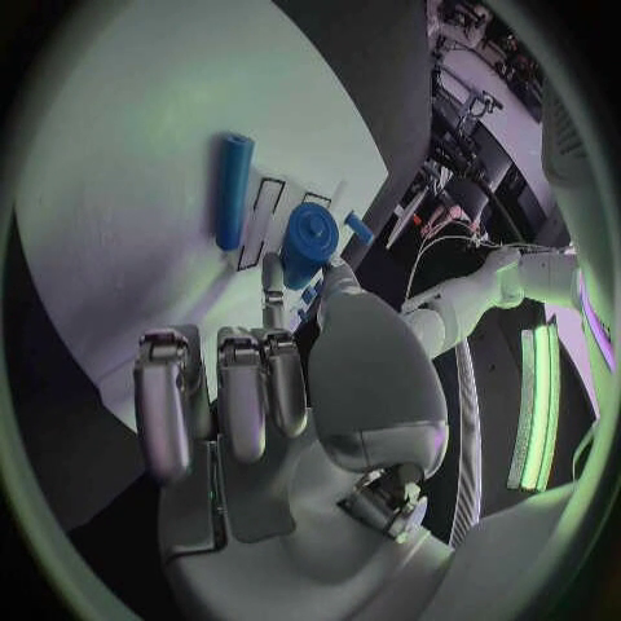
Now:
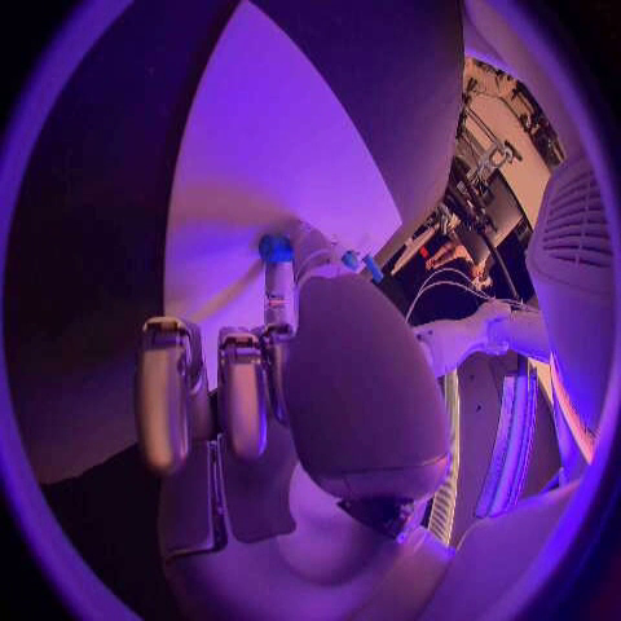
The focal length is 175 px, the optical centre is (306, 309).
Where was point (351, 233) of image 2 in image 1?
[318, 178]
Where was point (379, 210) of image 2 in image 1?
[353, 144]
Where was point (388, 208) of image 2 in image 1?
[366, 145]
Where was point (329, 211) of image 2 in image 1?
[265, 133]
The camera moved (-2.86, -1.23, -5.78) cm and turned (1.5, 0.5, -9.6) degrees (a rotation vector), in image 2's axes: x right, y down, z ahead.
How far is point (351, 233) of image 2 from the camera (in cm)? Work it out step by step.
In image 1: (318, 178)
Lens distortion: too large to triangulate
Depth by eye ≈ 19.4 cm
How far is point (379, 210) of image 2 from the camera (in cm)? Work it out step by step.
In image 1: (353, 144)
Lens distortion: too large to triangulate
Depth by eye ≈ 19.6 cm
